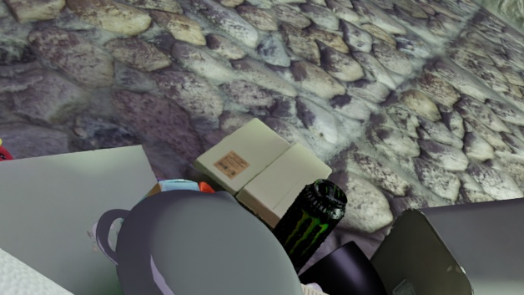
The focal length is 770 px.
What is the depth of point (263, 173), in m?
0.975
